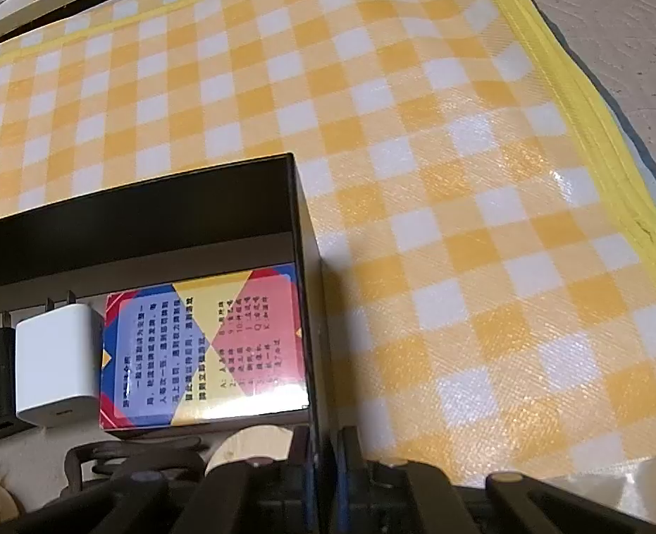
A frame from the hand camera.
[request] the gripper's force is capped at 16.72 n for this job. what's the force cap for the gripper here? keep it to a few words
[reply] 16.72 n
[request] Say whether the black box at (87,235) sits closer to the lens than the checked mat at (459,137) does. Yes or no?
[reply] yes
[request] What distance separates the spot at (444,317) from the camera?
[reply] 19.6 centimeters
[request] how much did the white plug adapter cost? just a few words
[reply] can't tell from a photo
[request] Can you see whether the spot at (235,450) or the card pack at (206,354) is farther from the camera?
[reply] the card pack at (206,354)
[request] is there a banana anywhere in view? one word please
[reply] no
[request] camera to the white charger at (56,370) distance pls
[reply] 18.9 centimeters
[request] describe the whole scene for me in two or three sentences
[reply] an open black box sits on a shiny yellow and white checked cloth with a yellow border. inside are a white plug adapter, a colorful little box covered in printed characters, a dark cord and a pale round piece. black gripper fingers reach in from the bottom edge.
